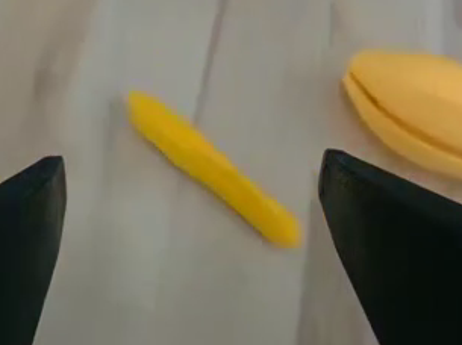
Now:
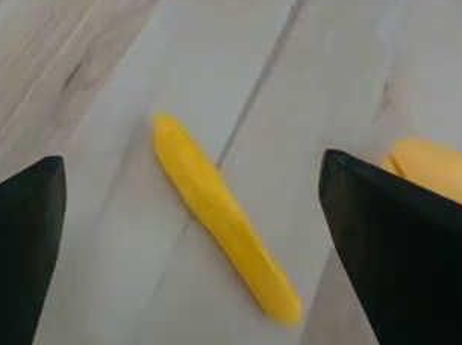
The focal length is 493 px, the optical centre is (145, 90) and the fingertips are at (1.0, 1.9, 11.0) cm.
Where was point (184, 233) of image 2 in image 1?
[179, 190]
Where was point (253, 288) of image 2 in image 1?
[253, 222]
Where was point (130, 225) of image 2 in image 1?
[128, 194]
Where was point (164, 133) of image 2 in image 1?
[141, 110]
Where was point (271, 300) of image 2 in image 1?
[271, 229]
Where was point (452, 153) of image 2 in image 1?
[407, 58]
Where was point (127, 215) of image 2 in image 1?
[124, 186]
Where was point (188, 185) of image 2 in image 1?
[174, 149]
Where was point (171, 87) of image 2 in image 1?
[135, 62]
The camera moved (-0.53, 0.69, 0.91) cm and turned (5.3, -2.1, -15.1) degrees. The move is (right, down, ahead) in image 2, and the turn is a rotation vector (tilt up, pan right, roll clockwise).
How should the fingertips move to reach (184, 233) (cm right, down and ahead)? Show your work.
Match in image 1: (179, 190)
Lens distortion: small
With the camera's turn undone = (179, 190) rotated by (-5.3, 2.1, 15.1) degrees = (164, 246)
Parallax in x = 164 − 184 = -20 px
Pixels from centre = 164 − 145 = 19 px
Depth = (focal length × move right − pixels from centre × move ahead) / parallax = (493 × (-0.53) − 19 × 0.91) / (-20) = (-261.29 − 17.29) / (-20) = -278.58 / (-20) = 13.9 cm
Right of the camera = (x − centre x) × depth / focal length = (184 − 145) × 13.9 / 493 = 1.1 cm
Down from the camera = (y − centre y) × depth / focal length = (233 − 90) × 13.9 / 493 = 4.0 cm
Offset = (right, down, depth) − fingertips = (1.1, 4.0, 13.9) − (1.0, 1.9, 11.0) = (0.1, 2.1, 2.9) cm
Would closing now pinch that exact spot? no
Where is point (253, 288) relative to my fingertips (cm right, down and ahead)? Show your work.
Match in image 1: (253, 222)
Lens distortion: small
With the camera's turn undone = (253, 222) rotated by (-5.3, 2.1, 15.1) degrees = (230, 300)
Parallax in x = 230 − 253 = -23 px
Pixels from centre = 230 − 145 = 85 px
Depth = (focal length × move right − pixels from centre × move ahead) / parallax = (493 × (-0.53) − 85 × 0.91) / (-23) = (-261.29 − 77.35) / (-23) = -338.64 / (-23) = 14.7 cm
Right of the camera = (x − centre x) × depth / focal length = (253 − 145) × 14.7 / 493 = 3.2 cm
Down from the camera = (y − centre y) × depth / focal length = (288 − 90) × 14.7 / 493 = 5.9 cm
Offset = (right, down, depth) − fingertips = (3.2, 5.9, 14.7) − (1.0, 1.9, 11.0) = (2.2, 4.0, 3.7) cm
Would closing now pinch that exact spot? no
